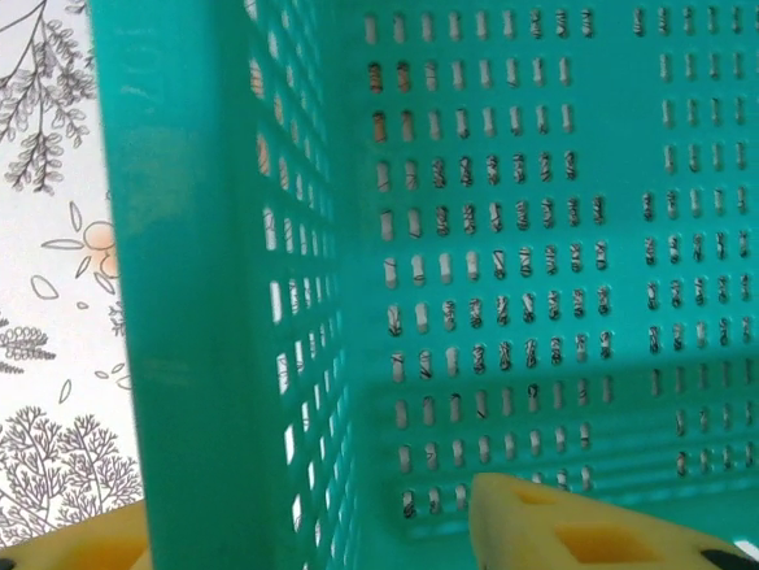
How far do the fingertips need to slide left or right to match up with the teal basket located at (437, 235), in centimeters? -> 2.7 to the right
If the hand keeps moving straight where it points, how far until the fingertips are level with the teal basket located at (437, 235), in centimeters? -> 7.8
